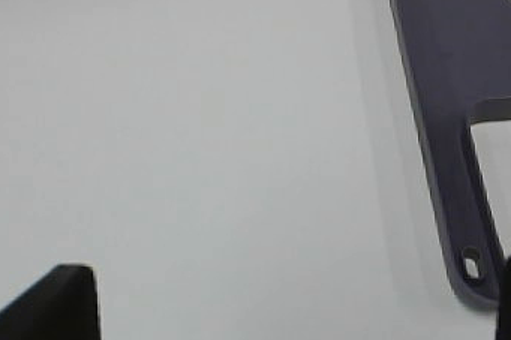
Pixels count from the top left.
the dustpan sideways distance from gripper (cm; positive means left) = -13.0
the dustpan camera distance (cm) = 50.3
